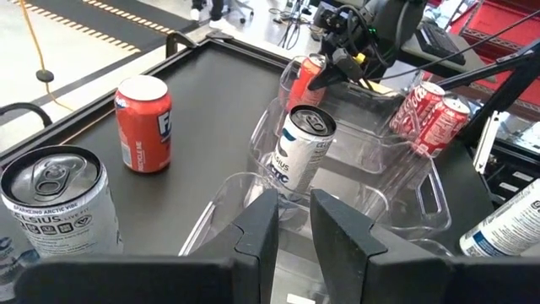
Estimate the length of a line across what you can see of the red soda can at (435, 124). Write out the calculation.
Physical span ≈ 6.5 cm
Endpoints: (427, 116), (451, 138)
Span in the image = √((451 − 427)² + (138 − 116)²) = 33 px
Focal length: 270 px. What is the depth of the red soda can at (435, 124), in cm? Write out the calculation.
Distance = focal length × physical span ÷ span in the image = 270 × 6.5 ÷ 33 = 53.2 cm
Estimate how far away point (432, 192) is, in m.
0.368
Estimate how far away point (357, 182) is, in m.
0.491
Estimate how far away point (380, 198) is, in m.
0.476
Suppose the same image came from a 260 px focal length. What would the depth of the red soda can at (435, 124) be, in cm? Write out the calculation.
Distance = focal length × physical span ÷ span in the image = 260 × 6.5 ÷ 33 = 51.2 cm
